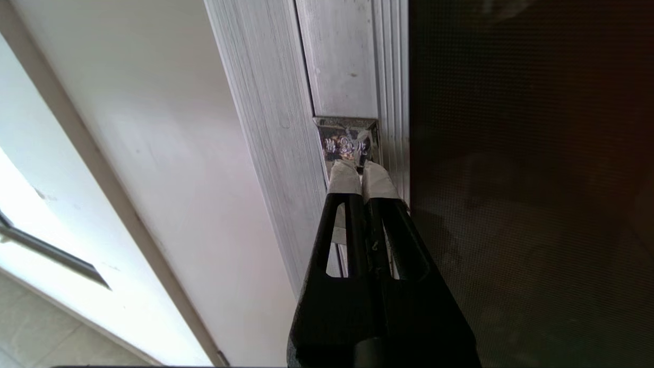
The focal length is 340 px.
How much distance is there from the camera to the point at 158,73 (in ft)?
1.577

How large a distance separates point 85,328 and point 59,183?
4.748ft

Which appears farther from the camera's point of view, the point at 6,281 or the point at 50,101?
the point at 6,281

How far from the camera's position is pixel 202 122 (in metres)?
0.499

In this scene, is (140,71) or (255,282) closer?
(140,71)

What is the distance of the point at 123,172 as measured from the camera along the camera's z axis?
2.331ft

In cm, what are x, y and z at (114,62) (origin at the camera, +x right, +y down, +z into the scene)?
(-31.8, -18.2, 51.4)

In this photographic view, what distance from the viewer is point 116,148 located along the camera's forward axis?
66.5 centimetres

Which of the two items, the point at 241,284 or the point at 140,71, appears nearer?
the point at 140,71

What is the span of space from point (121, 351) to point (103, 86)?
1.652m

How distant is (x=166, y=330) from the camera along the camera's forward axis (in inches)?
45.26

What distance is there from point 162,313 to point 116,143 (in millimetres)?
635

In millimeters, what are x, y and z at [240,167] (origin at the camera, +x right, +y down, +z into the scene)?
(-129, -26, 517)

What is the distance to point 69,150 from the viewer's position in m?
0.698

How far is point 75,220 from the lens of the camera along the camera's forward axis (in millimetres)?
939

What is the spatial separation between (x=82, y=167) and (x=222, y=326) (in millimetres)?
544

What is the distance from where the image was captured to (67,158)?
0.723 meters

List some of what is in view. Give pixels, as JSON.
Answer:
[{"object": "glass", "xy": [520, 179]}, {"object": "shiny latch plate", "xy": [348, 139]}]
